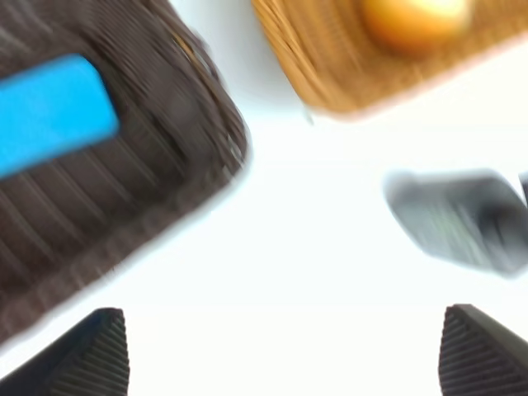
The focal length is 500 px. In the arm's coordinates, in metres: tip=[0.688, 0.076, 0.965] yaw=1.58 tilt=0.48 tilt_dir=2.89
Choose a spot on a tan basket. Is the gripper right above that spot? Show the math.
Tan basket: pixel (322, 65)
Spot straight below the gripper: (229, 264)
Gap right in the picture ~ 0.061 m
Gap up in the picture ~ 0.133 m
Picture right, in the arm's axes = (cos(yaw), sin(yaw)) = (cos(1.58), sin(1.58)) = (-0.009, 1.000)
Picture up, in the arm's axes = (-sin(yaw), cos(yaw)) = (-1.000, -0.009)
Move = gap right * picture right + gap up * picture up = 0.061 * (-0.009, 1.000) + 0.133 * (-1.000, -0.009) = (-0.134, 0.060) m
Goal = tip + move = (0.688, 0.076) + (-0.134, 0.060) = (0.554, 0.136) m
Distance to move = sqrt((-0.134)**2 + 0.060**2) = 0.147 m
Lined up (within 0.02 m)? 0.147 >= 0.02, so no
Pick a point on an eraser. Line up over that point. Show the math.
Eraser: pixel (50, 112)
Spot straight below the gripper: (229, 264)
Gap right in the picture ~ -0.106 m
Gap up in the picture ~ 0.093 m
Picture right, in the arm's axes = (cos(yaw), sin(yaw)) = (cos(1.58), sin(1.58)) = (-0.009, 1.000)
Picture up, in the arm's axes = (-sin(yaw), cos(yaw)) = (-1.000, -0.009)
Move = gap right * picture right + gap up * picture up = -0.106 * (-0.009, 1.000) + 0.093 * (-1.000, -0.009) = (-0.092, -0.107) m
Goal = tip + move = (0.688, 0.076) + (-0.092, -0.107) = (0.596, -0.031) m
Distance to move = sqrt((-0.092)**2 + (-0.107)**2) = 0.141 m
Lined up to begin with (within 0.02 m)? 0.141 >= 0.02, so no
